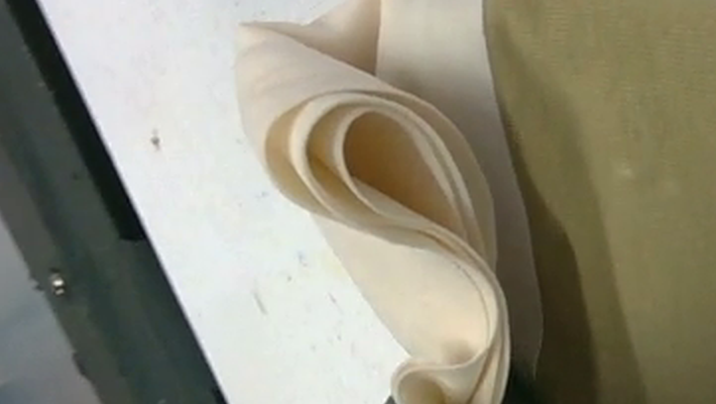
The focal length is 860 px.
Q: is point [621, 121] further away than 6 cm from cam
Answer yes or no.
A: Yes.
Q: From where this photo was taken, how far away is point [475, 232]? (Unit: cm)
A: I'd estimate 10.9 cm.
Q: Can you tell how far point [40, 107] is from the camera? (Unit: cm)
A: Estimated at 30.5 cm.
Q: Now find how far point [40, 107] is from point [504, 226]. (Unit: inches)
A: Around 9.1 in, point to point.
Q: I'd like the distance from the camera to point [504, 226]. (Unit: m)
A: Its depth is about 0.113 m.
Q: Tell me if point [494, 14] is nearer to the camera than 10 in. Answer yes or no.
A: Yes.
